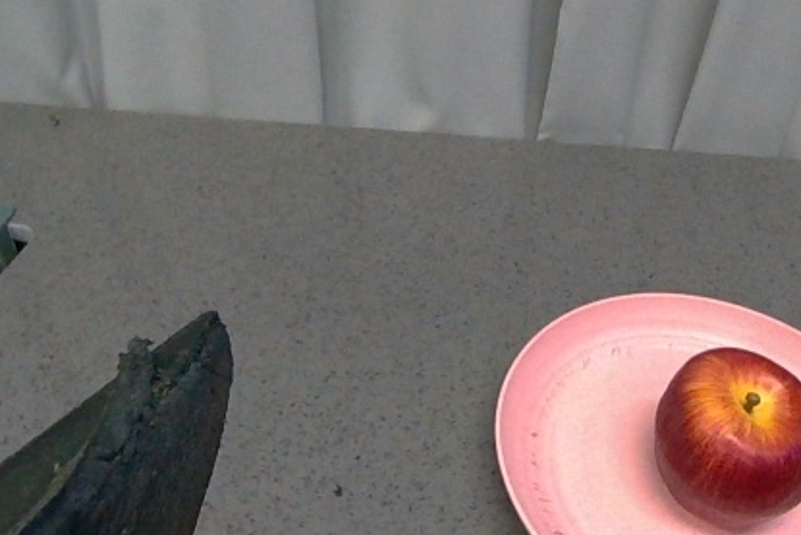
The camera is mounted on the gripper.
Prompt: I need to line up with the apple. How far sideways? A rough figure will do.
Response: Right 4 inches.

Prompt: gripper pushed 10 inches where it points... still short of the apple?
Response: No.

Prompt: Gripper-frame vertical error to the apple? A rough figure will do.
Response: Down 8 inches.

